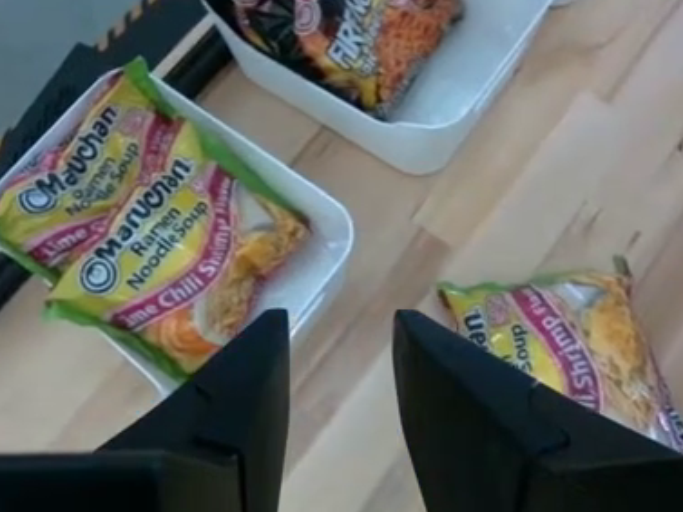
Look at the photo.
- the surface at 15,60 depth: 147cm.
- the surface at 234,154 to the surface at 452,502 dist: 30cm.
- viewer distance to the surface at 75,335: 39cm.
